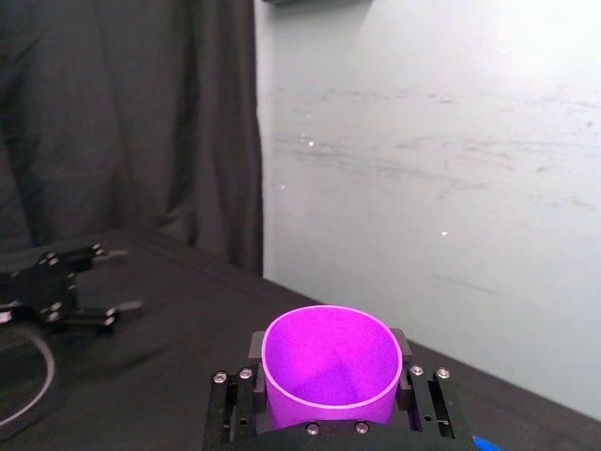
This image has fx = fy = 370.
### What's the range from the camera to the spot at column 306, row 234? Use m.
About 0.899 m from the camera.

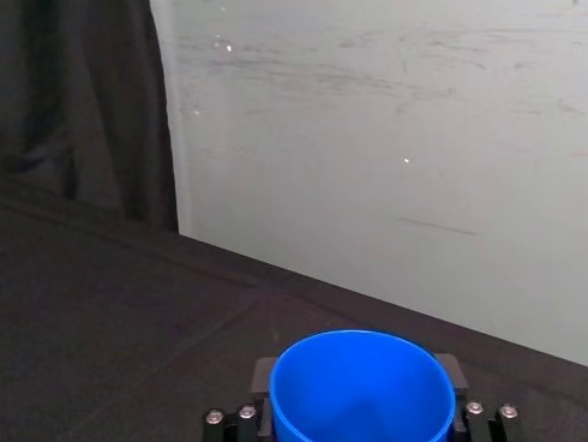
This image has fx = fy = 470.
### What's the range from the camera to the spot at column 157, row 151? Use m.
About 0.863 m from the camera.

